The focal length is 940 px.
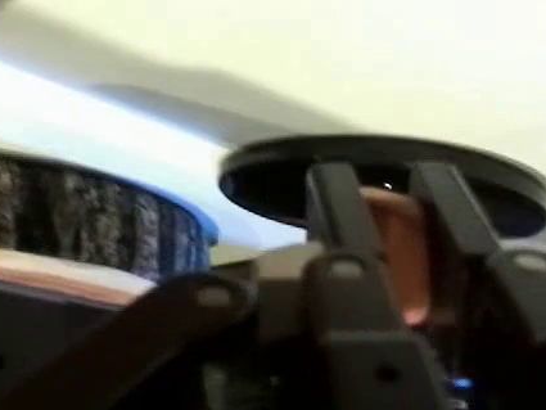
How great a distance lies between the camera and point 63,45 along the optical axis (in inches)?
15.75

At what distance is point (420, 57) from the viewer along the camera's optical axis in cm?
38.4

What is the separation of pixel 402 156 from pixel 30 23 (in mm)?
203

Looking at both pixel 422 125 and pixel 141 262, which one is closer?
pixel 422 125

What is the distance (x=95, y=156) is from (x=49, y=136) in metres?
0.04

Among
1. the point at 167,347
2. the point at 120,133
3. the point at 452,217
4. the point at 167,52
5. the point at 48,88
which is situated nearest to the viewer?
the point at 167,347

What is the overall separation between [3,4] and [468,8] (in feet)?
0.59

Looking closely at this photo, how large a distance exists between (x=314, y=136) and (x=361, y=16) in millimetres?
145

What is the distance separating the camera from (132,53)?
0.40m

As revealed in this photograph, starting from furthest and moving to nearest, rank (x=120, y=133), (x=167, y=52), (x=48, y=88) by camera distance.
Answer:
(x=120, y=133) → (x=48, y=88) → (x=167, y=52)

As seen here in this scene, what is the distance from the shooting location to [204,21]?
1.202ft

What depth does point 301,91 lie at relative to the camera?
1.418 feet

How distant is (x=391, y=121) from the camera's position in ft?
1.52

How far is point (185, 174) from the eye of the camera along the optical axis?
58.4 centimetres

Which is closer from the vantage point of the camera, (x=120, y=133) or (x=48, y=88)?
(x=48, y=88)

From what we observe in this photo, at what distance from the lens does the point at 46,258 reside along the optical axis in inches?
22.23

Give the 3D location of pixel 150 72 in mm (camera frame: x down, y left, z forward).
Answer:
(-60, 56, 422)

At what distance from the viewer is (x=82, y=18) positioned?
0.37 m

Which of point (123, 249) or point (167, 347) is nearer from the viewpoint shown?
point (167, 347)

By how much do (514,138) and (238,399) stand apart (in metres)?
0.37

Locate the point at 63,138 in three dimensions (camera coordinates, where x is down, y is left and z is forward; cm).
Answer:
(-3.8, 11.9, 52.8)

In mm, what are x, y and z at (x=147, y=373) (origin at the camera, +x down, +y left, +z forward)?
(18, 14, 105)

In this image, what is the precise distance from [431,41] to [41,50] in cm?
16.9
